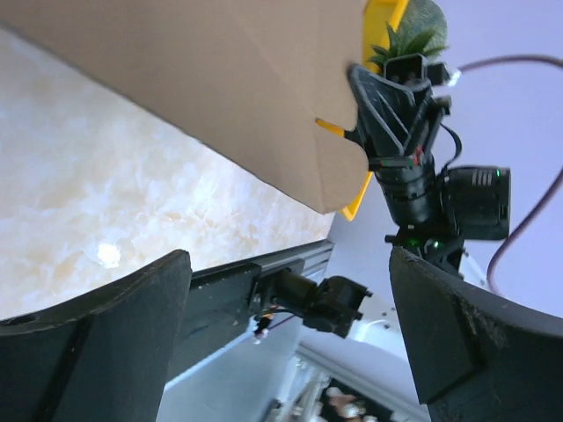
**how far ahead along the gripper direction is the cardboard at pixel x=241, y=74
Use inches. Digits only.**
2.4

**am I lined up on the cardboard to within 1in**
No.

